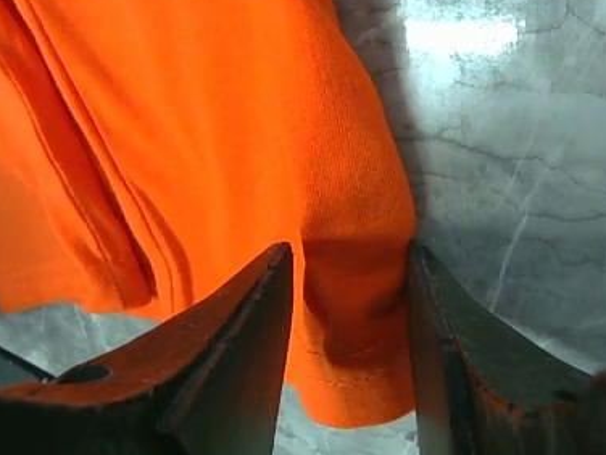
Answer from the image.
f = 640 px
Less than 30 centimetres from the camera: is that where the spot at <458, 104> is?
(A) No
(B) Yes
(B)
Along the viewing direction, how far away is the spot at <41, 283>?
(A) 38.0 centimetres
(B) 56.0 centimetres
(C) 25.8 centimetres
(C)
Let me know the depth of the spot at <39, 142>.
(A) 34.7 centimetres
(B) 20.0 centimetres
(B)
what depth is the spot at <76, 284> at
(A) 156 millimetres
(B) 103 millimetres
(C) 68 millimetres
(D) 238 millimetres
(D)
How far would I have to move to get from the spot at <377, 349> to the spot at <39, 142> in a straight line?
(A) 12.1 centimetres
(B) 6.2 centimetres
(A)
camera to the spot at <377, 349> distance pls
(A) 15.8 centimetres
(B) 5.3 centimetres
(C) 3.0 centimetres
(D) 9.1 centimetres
(A)
